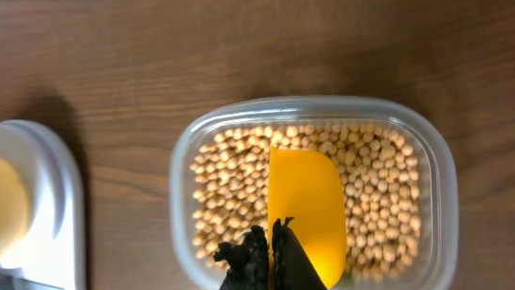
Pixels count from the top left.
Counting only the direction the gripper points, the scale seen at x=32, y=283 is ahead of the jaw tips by 15.2 cm.
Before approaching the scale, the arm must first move 23.6 cm to the left and 19.1 cm down.
